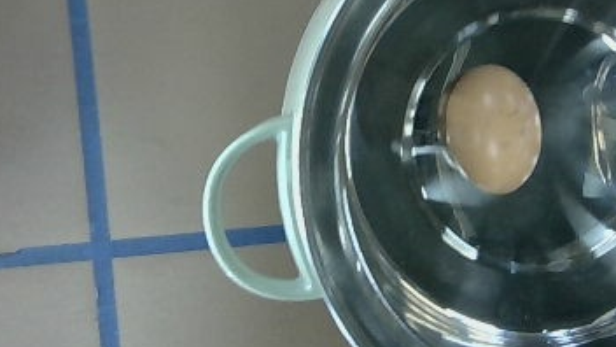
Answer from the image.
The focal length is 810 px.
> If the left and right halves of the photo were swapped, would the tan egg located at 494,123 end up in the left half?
yes
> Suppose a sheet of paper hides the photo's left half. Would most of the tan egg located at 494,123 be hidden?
no
